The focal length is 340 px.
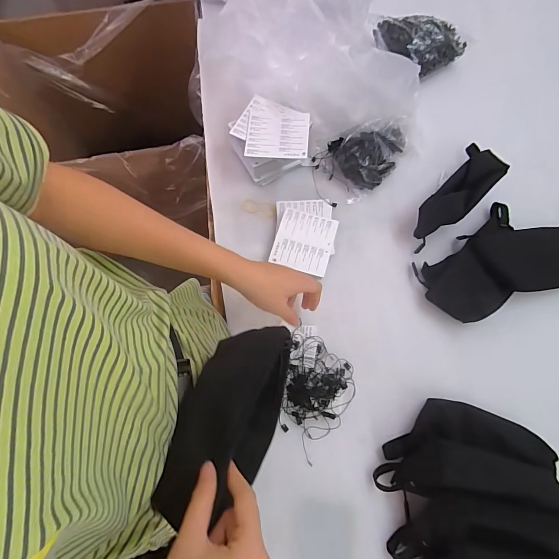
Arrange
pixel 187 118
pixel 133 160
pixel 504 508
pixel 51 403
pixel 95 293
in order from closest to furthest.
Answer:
pixel 51 403
pixel 95 293
pixel 504 508
pixel 133 160
pixel 187 118

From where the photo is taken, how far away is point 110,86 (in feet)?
3.894

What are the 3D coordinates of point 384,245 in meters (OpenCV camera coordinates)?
(0.178, -0.057, 0.575)

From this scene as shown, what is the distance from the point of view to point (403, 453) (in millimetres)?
444

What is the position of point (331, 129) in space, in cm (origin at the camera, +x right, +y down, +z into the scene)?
(8.9, -25.7, 58.7)

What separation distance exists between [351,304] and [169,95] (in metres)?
1.116

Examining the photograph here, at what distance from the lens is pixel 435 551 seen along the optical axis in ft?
1.312

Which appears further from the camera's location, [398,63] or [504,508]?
[398,63]

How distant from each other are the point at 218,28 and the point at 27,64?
32.39 inches

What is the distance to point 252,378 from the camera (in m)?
0.342

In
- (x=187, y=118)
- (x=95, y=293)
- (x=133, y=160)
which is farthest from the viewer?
(x=187, y=118)

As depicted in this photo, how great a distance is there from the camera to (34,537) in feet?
0.551

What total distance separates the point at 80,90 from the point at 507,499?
1.524 meters

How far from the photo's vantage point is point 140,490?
264mm

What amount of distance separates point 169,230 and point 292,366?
26.0 cm

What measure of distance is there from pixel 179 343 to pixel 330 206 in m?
0.343

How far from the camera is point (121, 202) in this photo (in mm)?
352

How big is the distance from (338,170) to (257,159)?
148mm

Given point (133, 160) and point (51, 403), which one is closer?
point (51, 403)

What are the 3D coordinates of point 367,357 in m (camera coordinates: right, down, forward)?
(0.132, 0.117, 0.510)

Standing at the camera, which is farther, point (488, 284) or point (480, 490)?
point (488, 284)

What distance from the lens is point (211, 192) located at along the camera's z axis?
0.597 metres

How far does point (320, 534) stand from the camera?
16.90 inches
